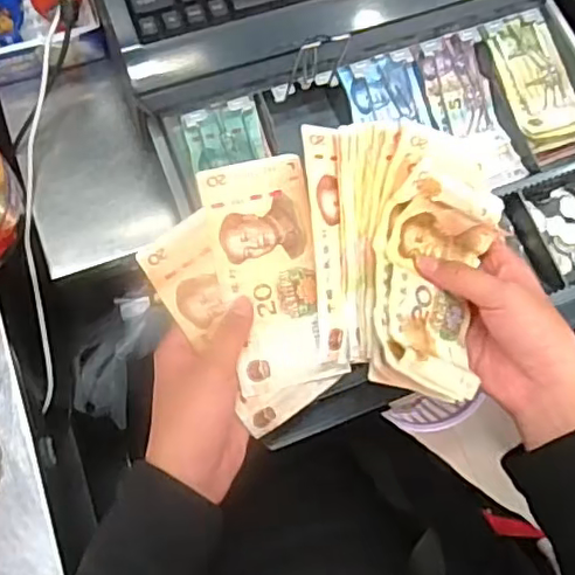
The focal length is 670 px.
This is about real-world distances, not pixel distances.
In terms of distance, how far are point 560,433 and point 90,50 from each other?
1.664ft

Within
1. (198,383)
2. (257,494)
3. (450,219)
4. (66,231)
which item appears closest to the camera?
(198,383)

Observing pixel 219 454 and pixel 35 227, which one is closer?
pixel 219 454

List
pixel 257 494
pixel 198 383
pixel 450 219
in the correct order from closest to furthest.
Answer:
pixel 198 383, pixel 450 219, pixel 257 494

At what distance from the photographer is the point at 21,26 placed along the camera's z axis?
0.576 m

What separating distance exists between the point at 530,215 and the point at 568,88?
0.148 meters

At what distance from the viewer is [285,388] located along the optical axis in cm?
43.0

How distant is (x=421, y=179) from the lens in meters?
0.410

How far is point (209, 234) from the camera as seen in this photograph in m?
0.418

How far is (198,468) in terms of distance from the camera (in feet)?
1.240

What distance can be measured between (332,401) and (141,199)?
0.257 metres

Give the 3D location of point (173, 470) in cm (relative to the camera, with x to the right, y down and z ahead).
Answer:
(-6.2, 9.7, 37.2)

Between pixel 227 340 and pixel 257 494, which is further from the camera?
pixel 257 494

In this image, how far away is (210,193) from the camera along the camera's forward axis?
16.45 inches

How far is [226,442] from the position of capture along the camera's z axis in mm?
397

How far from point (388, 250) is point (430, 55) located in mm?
265

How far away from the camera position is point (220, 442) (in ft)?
1.282

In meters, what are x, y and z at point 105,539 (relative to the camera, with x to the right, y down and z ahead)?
(-0.099, 0.134, 0.373)

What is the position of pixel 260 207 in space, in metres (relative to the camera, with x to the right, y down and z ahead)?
(-0.018, -0.053, 0.430)

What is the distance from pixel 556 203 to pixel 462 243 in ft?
0.598

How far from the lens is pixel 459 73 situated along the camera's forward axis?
0.608m

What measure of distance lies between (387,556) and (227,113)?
35.1 centimetres
